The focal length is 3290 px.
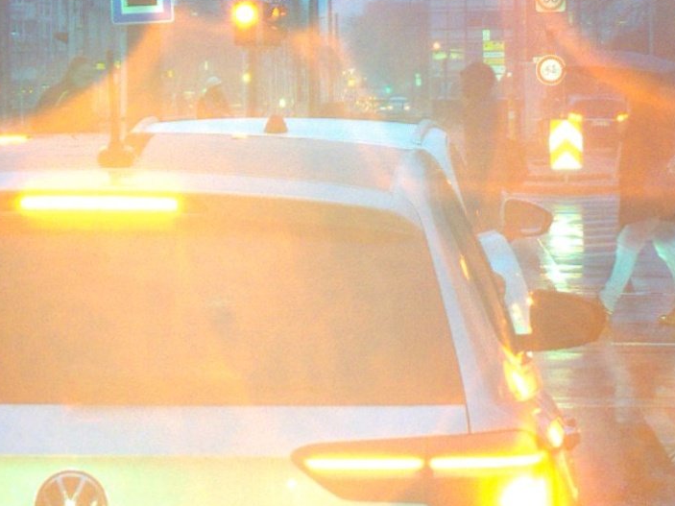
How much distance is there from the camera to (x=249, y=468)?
518cm

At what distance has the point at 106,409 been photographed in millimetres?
5231

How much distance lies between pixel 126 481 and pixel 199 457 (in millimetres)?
120

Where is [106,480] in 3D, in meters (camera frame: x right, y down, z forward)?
(-0.36, 0.35, 5.18)

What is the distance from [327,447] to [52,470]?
434mm

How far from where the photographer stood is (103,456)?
5.19 meters

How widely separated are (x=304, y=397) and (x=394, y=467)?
0.61 ft

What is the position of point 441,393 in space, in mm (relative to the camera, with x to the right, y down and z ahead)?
(163, 219, 5194)

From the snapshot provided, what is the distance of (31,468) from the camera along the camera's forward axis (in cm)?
519

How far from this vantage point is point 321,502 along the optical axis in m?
5.17

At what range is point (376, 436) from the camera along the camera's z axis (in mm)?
5223

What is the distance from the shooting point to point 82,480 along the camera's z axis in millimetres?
5184

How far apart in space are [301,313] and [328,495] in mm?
289

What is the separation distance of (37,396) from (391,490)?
0.58m

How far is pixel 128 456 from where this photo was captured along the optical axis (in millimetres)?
5193

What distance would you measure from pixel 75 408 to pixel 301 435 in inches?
14.1

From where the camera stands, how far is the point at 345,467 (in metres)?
5.22

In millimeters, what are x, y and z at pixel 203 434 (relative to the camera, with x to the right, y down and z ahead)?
(-210, 282, 5173)
